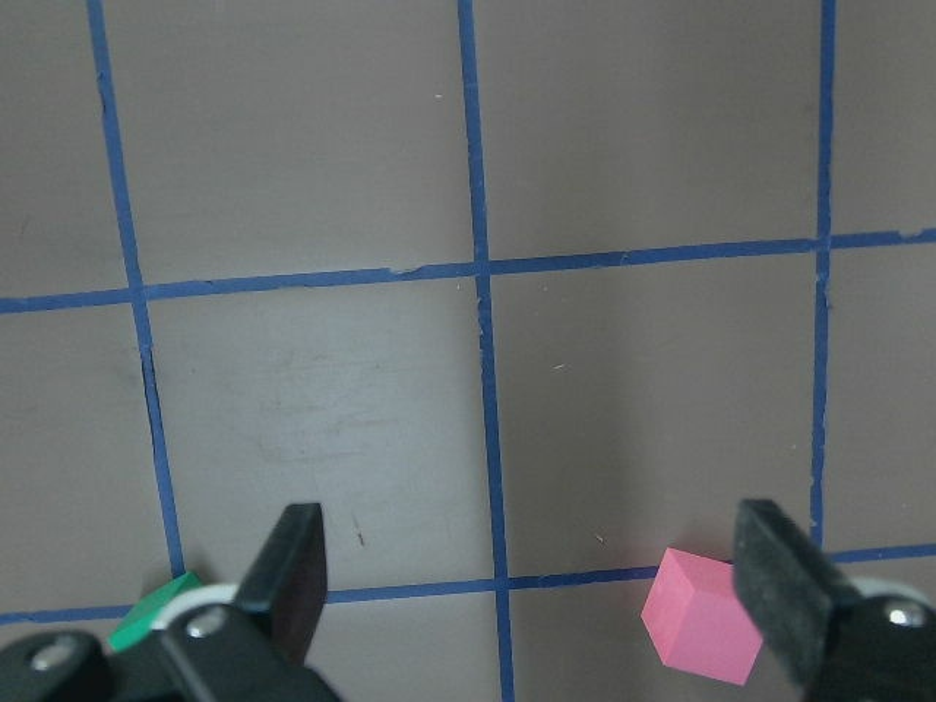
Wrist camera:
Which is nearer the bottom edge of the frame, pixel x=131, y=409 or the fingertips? The fingertips.
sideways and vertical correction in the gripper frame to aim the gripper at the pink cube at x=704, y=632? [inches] Right: 5.2 in, down: 8.2 in.
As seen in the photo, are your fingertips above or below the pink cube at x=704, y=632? Above.
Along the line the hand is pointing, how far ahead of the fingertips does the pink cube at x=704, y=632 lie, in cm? 26.2 cm.
